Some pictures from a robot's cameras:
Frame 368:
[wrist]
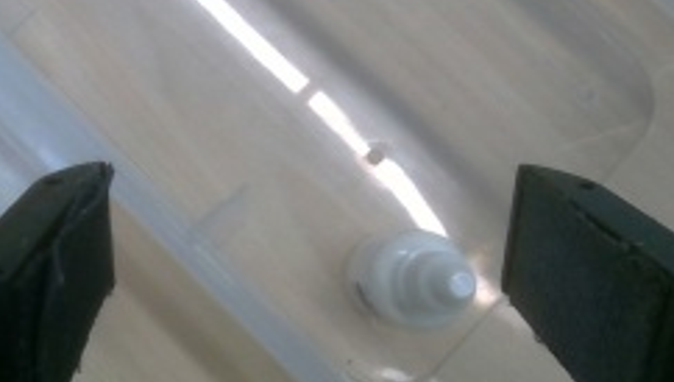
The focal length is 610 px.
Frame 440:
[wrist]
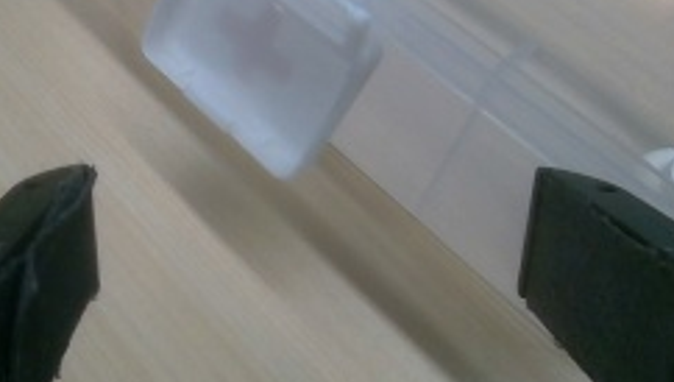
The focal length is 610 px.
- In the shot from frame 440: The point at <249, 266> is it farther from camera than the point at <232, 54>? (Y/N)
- Y
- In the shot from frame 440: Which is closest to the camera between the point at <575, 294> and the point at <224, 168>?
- It's the point at <575, 294>.
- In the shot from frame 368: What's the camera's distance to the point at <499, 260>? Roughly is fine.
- About 250 millimetres from the camera.
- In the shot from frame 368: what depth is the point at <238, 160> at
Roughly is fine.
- Close to 237 millimetres.
